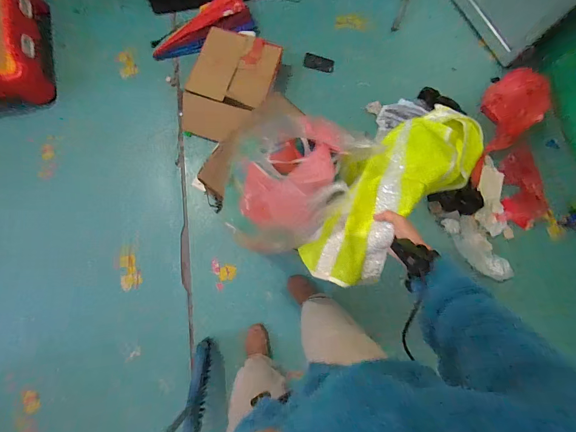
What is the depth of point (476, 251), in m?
1.320
